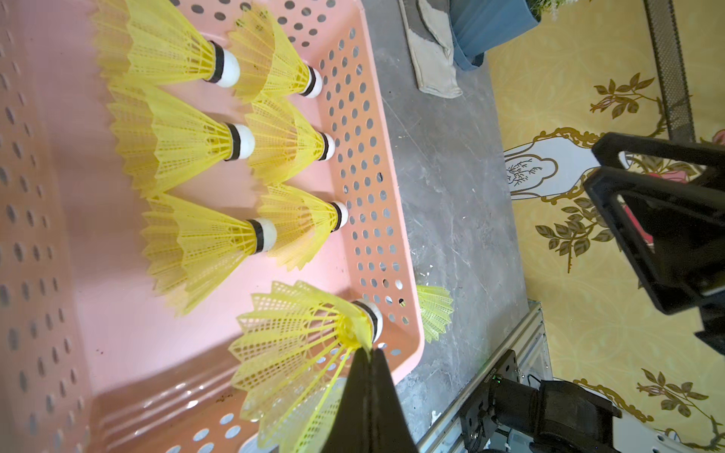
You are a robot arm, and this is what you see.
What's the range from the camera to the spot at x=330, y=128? ~25.6 centimeters
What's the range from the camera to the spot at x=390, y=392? ~7.1 centimeters
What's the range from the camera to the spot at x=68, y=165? ~14.8 centimeters
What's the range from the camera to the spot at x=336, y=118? ~24.7 centimeters
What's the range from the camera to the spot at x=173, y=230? ~15.0 centimeters
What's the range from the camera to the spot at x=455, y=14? ~45.7 centimeters
